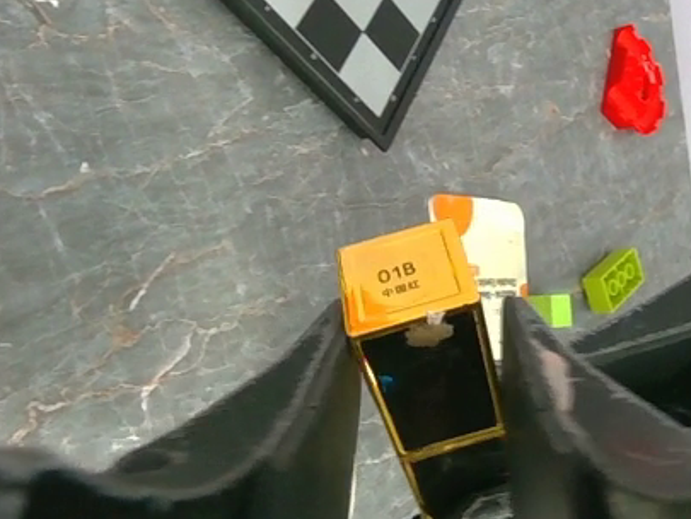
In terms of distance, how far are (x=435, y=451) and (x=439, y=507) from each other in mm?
18

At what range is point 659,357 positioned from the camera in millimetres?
174

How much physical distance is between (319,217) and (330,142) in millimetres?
46

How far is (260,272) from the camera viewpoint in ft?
1.306

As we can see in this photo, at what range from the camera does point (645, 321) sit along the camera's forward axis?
177mm

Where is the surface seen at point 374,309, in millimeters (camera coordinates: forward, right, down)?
(124, 5, 8)

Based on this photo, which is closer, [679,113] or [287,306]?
[287,306]

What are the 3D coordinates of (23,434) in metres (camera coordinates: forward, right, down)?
(0.322, -0.130, 0.071)

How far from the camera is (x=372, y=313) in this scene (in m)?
0.124

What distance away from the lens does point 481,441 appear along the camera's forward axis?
142 mm

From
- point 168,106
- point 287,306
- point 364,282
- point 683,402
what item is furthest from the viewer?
point 287,306

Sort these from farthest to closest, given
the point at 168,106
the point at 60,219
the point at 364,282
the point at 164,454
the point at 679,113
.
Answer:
the point at 679,113
the point at 168,106
the point at 60,219
the point at 364,282
the point at 164,454

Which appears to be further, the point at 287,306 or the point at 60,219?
the point at 287,306

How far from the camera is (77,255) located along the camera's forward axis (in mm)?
340

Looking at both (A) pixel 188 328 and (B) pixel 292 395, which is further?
(A) pixel 188 328

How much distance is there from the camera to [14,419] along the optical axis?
12.61 inches

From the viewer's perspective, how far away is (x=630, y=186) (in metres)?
0.659

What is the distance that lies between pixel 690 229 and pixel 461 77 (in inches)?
14.62

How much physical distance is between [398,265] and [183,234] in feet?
0.848

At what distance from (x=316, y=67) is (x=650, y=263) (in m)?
0.422

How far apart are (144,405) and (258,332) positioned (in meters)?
0.069

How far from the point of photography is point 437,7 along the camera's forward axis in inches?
18.54

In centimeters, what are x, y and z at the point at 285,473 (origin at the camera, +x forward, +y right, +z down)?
(7.0, -0.5, 2.0)
